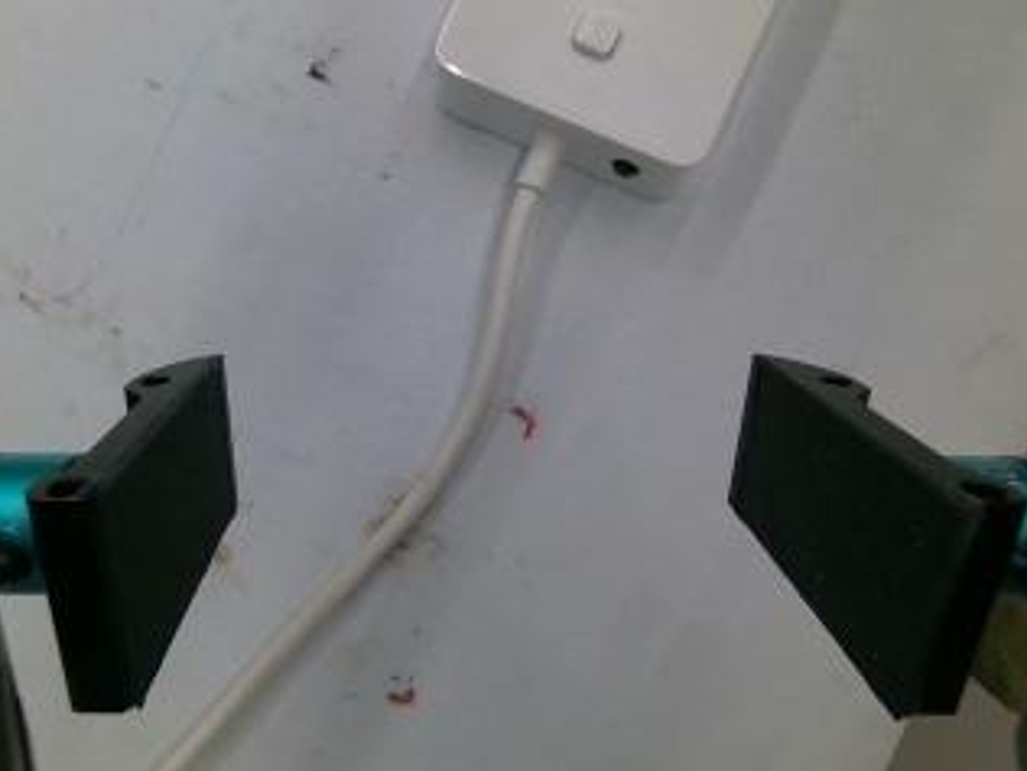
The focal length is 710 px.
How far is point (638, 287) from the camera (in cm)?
22.7
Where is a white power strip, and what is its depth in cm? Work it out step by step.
Location: (612, 73)
Endpoints: (440, 99), (729, 99)
Apparent size = 729 − 440 = 289 px
Real size ≈ 8.6 cm
Depth = focal length × real size ÷ apparent size = 710 × 8.6 ÷ 289 = 21.1 cm
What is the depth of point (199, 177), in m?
0.240
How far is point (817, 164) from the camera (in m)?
0.226
